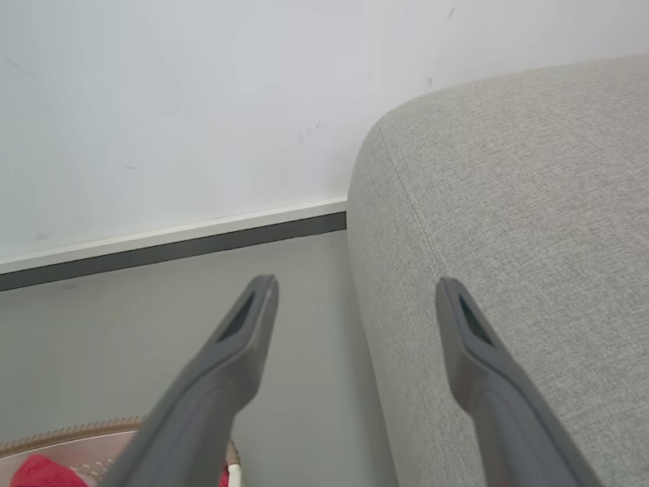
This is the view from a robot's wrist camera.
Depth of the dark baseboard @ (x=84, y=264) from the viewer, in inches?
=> 30.1 inches
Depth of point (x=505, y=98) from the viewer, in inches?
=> 12.6 inches
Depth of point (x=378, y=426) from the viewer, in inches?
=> 19.2 inches
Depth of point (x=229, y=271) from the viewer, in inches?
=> 29.2 inches
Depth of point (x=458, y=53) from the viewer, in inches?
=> 22.9 inches
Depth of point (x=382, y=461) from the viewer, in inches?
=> 17.9 inches
